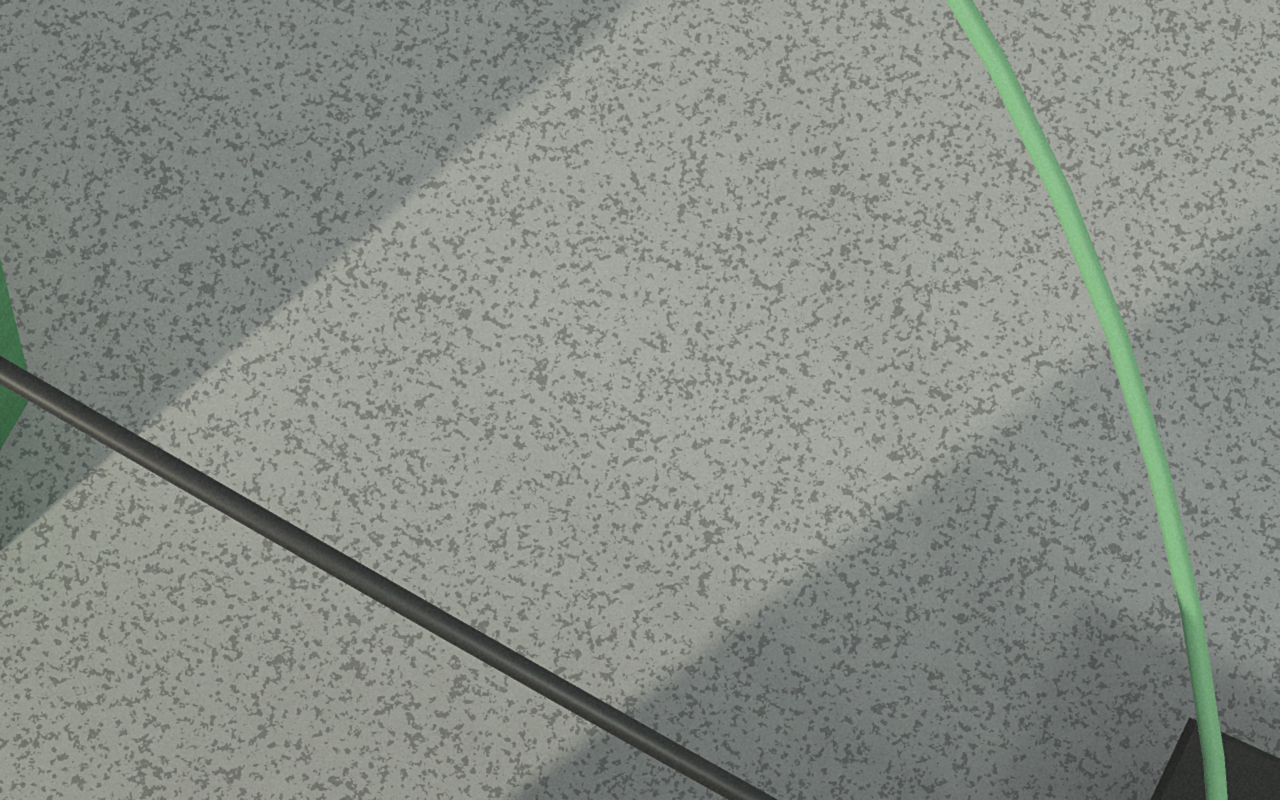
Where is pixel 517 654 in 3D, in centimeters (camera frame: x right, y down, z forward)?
(-2.1, 4.3, 83.8)

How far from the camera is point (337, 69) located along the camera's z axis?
1092 millimetres

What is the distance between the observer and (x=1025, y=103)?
0.859 meters

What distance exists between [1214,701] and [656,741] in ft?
0.441

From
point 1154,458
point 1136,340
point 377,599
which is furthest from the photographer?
point 1136,340

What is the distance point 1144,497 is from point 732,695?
10.0 centimetres

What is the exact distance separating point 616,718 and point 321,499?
0.723 feet

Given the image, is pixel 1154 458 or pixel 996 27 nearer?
pixel 1154 458

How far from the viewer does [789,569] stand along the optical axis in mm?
1046

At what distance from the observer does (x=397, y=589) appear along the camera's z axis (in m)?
0.833

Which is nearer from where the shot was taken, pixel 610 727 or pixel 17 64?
pixel 610 727

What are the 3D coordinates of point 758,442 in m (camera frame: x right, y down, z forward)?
(0.025, 0.009, 1.058)

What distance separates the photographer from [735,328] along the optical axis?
1068 mm

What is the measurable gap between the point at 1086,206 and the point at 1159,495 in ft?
0.613

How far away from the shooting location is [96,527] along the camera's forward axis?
1047mm

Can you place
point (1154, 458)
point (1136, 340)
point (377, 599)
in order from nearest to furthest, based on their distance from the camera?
point (377, 599) < point (1154, 458) < point (1136, 340)

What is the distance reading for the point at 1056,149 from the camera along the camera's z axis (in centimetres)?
108.7

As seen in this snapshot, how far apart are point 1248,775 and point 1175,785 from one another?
0.015m

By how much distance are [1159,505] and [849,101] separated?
0.689 ft

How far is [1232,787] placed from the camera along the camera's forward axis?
0.986m

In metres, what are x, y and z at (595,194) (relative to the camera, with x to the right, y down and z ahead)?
(-0.010, -0.045, 1.081)

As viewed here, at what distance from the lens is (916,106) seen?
1091mm

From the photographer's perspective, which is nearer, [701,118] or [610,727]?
[610,727]
